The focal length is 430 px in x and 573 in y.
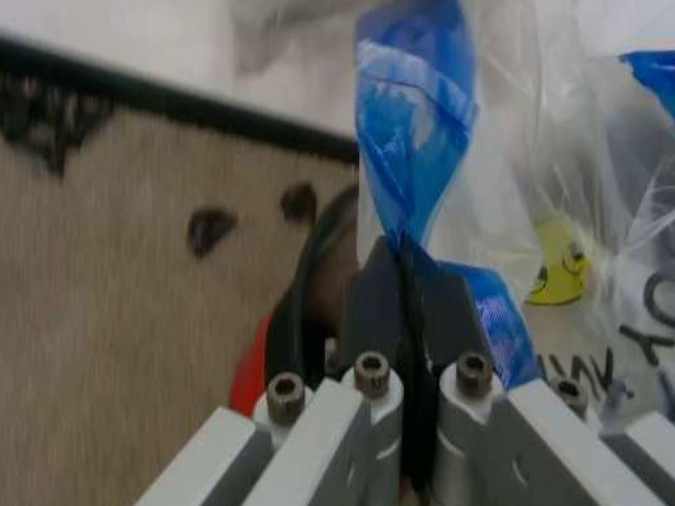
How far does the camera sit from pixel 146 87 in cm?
54.2

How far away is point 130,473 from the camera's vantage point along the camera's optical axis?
1.444ft

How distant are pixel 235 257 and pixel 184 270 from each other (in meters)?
0.066

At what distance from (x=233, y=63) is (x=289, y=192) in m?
0.157

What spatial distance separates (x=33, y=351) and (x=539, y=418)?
0.493 m

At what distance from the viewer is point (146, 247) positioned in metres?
0.510

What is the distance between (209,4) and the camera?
47.0 centimetres

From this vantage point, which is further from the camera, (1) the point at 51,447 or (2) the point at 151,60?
(2) the point at 151,60

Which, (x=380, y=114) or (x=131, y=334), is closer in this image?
(x=380, y=114)

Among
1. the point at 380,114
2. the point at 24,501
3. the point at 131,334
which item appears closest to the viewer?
the point at 380,114

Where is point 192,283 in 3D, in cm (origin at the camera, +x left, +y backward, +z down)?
(17.5, -52.6, 2.8)

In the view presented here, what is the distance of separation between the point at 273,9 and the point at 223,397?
325mm

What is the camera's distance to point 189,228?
542 mm

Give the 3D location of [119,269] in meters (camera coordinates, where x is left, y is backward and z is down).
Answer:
(0.243, -0.489, 0.014)

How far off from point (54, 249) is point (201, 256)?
0.151m

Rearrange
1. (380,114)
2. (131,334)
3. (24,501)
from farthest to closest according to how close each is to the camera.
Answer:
(131,334) → (24,501) → (380,114)

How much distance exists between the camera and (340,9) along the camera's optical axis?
43.8cm

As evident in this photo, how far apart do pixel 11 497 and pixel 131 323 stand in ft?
0.500

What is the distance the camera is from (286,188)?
0.632 metres

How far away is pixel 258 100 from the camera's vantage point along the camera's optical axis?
0.588 m

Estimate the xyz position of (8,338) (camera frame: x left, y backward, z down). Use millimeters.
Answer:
(317, -424, 62)

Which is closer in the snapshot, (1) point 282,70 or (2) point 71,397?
(2) point 71,397

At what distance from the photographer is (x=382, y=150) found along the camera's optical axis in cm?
14.2
